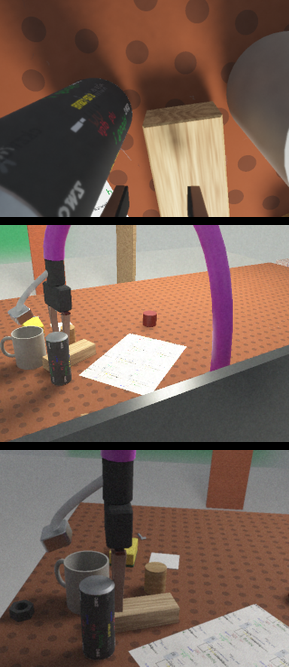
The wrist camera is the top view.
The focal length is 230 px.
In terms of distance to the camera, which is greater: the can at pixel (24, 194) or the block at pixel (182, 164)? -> It would be the block.
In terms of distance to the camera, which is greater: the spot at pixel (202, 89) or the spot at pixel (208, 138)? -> It would be the spot at pixel (202, 89).
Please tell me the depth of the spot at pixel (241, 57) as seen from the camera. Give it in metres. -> It's 0.160m away.
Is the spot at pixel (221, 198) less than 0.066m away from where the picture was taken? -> nope
